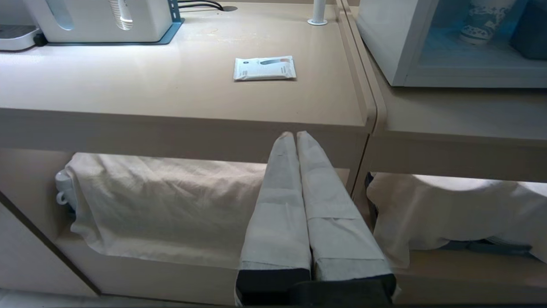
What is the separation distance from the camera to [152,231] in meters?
0.861

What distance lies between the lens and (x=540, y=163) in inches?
19.05

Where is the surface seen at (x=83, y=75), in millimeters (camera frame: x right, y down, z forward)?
(-394, -163, 594)

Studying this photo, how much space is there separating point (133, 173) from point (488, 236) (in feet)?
3.302

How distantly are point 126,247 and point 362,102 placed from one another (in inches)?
30.88

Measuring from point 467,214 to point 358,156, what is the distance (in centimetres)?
44.3

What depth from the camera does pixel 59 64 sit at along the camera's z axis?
0.635 m

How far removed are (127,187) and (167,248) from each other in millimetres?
213

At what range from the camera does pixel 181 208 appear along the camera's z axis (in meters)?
0.821

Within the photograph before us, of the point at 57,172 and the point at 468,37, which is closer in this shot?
the point at 468,37

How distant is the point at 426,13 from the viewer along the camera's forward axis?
44.9cm

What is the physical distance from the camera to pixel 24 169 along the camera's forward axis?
2.440ft

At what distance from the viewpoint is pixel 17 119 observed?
518mm

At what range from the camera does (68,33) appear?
0.699 m

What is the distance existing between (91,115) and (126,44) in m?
0.313

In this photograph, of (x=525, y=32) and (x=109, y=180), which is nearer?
(x=525, y=32)

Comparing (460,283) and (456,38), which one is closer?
(456,38)

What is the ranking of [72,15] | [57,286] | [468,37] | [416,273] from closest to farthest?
[468,37] < [72,15] < [416,273] < [57,286]

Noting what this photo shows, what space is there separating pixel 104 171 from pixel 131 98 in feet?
1.360

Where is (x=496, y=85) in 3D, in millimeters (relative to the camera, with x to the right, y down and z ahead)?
(406, -125, 531)

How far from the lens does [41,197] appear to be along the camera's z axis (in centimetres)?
80.3

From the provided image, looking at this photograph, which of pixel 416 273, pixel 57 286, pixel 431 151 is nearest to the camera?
pixel 431 151

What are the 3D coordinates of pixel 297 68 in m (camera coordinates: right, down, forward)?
(0.049, -0.180, 0.614)
